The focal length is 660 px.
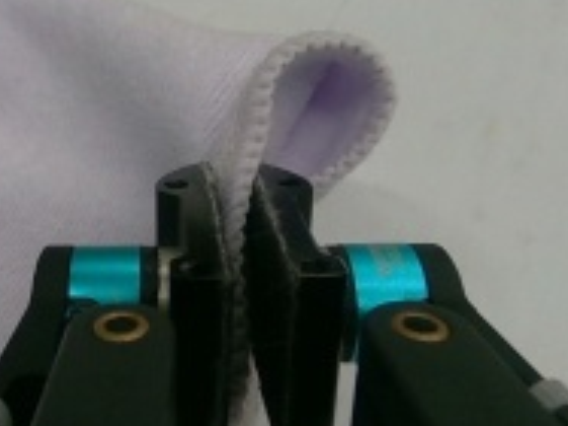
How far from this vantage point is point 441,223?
0.172 meters

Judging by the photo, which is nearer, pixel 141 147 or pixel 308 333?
pixel 308 333

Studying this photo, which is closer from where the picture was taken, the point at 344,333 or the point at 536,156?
the point at 344,333

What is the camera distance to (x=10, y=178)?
0.165m

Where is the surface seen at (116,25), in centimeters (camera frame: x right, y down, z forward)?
(-4.3, -4.8, 16.3)

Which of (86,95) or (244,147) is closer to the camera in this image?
(244,147)

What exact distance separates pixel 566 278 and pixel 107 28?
125 mm

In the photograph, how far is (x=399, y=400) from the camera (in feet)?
0.215

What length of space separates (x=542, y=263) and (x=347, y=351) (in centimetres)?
9.8

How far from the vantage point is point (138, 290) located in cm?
8.1

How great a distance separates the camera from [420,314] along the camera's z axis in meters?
0.076

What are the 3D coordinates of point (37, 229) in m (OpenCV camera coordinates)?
(-0.062, 0.004, 0.158)

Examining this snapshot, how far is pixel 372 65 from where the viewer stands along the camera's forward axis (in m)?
0.135

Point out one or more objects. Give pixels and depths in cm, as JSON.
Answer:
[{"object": "looped hem", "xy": [323, 83], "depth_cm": 13.9}]

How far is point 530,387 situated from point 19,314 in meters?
0.112

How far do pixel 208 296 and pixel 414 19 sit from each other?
0.164 m

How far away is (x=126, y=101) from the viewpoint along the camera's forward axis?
162mm

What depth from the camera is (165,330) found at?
0.069 m
